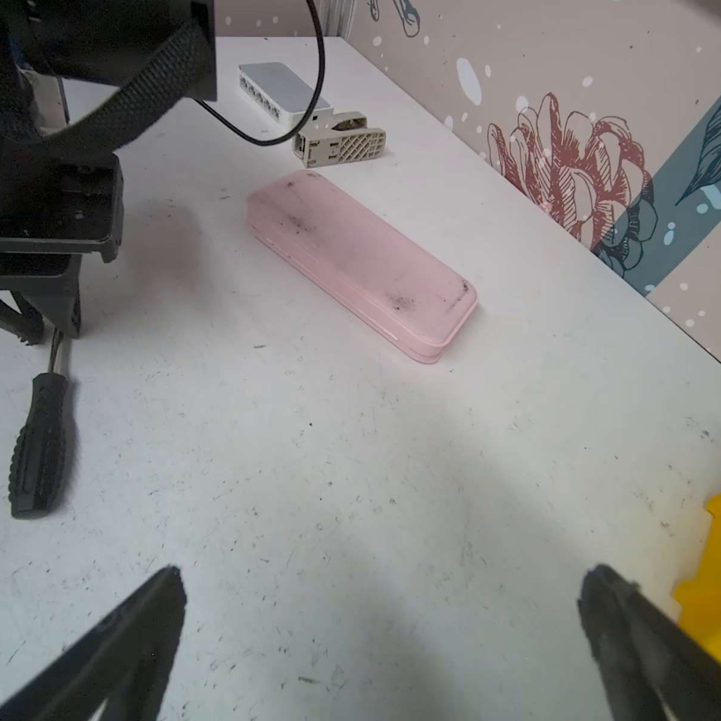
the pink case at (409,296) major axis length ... 19.9 centimetres
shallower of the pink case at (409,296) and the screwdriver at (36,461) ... the screwdriver
